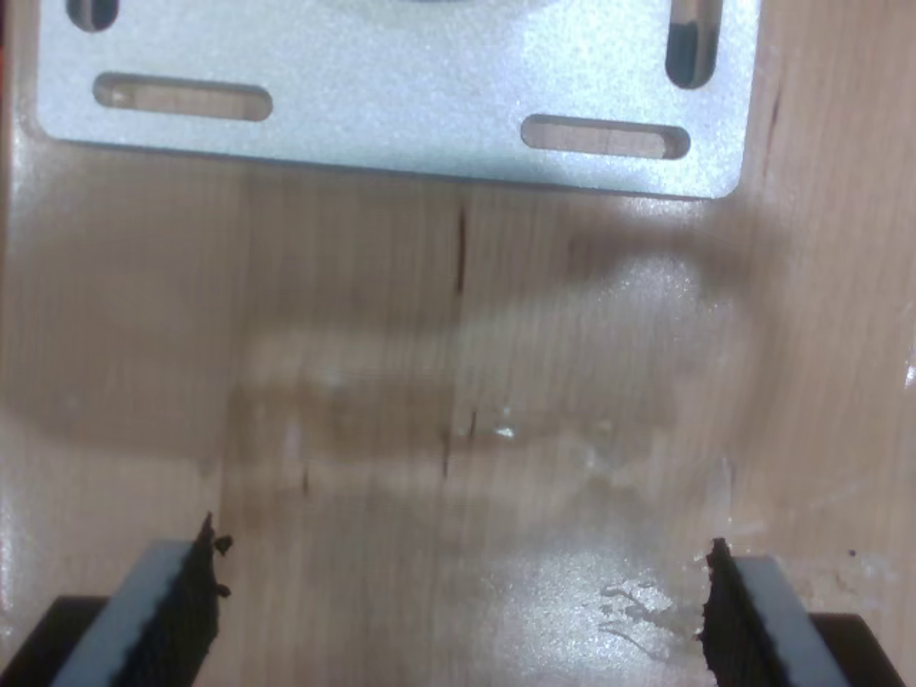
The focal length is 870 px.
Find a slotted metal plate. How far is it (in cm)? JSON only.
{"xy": [400, 86], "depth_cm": 16.5}
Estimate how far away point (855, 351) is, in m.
0.18
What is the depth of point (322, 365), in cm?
17.6
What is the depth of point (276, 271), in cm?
17.3
